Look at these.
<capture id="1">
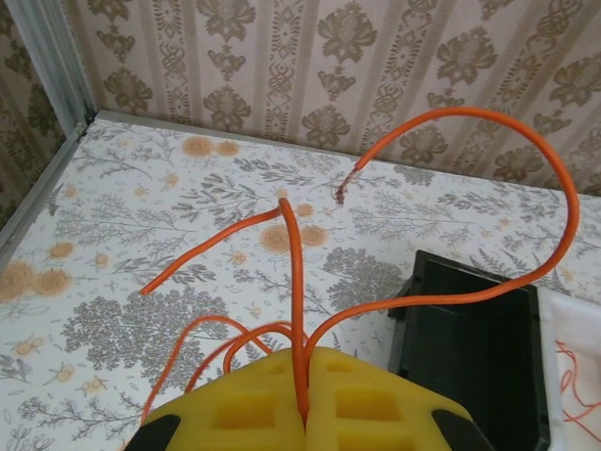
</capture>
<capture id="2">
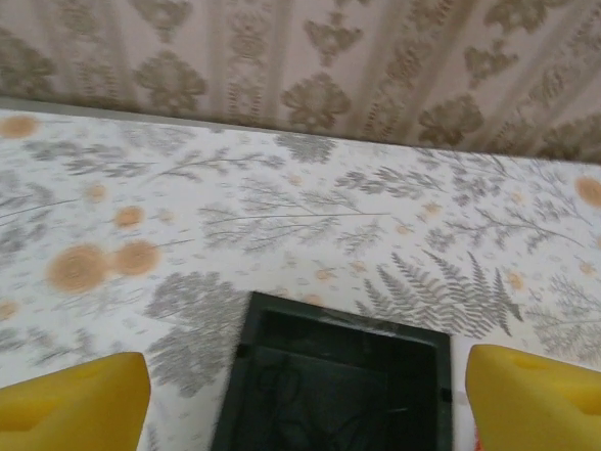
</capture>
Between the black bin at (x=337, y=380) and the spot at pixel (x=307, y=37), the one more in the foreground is the black bin at (x=337, y=380).
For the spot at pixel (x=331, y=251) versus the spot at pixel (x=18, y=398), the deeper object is the spot at pixel (x=331, y=251).
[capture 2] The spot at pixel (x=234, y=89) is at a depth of 38.3 centimeters.
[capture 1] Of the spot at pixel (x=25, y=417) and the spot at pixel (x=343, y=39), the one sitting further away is the spot at pixel (x=343, y=39).
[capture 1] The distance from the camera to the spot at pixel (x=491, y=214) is 53.6 centimeters.
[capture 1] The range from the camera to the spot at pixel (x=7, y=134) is 46.7 centimeters.
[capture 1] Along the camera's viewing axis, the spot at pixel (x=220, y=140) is 55.1 centimeters out.
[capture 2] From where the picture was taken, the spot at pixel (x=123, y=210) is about 32.7 centimeters away.
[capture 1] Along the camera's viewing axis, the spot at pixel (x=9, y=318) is 37.6 centimeters out.
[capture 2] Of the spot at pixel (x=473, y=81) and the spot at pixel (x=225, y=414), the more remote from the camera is the spot at pixel (x=473, y=81).
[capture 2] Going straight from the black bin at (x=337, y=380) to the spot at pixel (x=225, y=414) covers 10.9 centimeters.
